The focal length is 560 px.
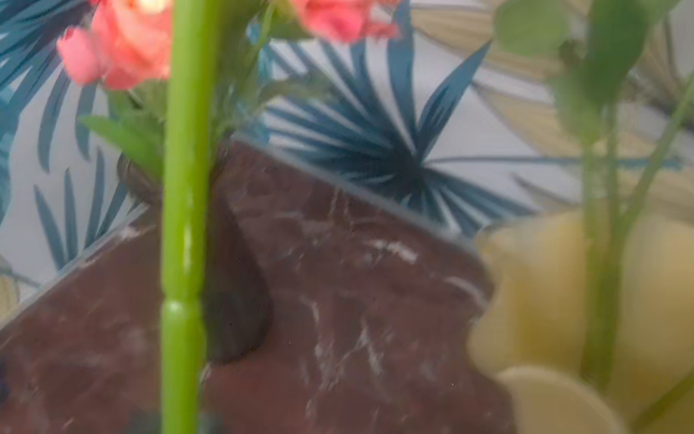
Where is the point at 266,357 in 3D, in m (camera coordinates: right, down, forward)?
(-0.082, 0.126, 0.578)

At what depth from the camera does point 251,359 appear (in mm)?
576

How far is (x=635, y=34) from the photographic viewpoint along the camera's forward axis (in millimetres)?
320

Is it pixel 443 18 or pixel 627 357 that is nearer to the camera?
pixel 627 357

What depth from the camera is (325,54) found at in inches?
25.79

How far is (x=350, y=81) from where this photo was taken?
659mm

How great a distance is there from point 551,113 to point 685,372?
0.751 ft

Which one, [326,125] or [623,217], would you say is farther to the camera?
[326,125]

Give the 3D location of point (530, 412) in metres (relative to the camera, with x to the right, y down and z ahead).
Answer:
(0.083, 0.087, 0.342)

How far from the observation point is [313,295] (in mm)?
625

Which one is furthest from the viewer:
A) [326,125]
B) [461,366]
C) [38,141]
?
[326,125]

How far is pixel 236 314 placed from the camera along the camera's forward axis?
1.813ft

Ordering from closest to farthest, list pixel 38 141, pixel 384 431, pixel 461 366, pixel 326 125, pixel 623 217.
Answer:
1. pixel 623 217
2. pixel 384 431
3. pixel 461 366
4. pixel 38 141
5. pixel 326 125

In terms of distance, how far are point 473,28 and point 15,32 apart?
0.467 meters

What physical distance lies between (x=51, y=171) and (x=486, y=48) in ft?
1.653

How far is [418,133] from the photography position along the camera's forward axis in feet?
2.121

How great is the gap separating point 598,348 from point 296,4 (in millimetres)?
280

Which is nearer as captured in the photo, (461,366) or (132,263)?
(461,366)

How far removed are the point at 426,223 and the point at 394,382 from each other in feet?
0.641

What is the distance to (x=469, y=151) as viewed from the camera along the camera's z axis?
62.4 cm

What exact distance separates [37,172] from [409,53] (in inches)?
17.76

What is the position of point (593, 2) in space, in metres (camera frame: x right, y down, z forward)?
(0.115, -0.100, 0.312)

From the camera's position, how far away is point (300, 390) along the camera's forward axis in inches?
21.90
